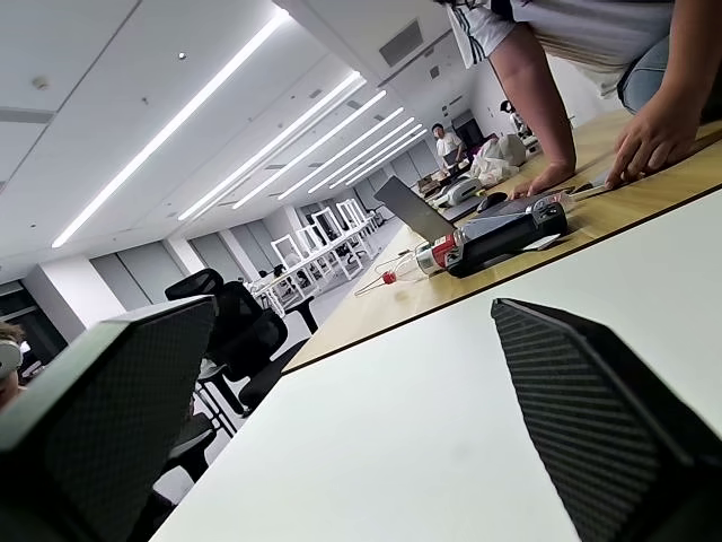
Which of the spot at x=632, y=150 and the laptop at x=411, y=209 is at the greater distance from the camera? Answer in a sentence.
Of the two, the spot at x=632, y=150 and the laptop at x=411, y=209, the farther is the laptop at x=411, y=209.

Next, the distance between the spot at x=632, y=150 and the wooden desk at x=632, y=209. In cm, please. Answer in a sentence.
The 3D distance between the spot at x=632, y=150 and the wooden desk at x=632, y=209 comes to 16.8cm.

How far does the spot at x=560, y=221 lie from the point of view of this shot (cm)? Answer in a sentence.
The distance from the camera to the spot at x=560, y=221 is 52.9cm.

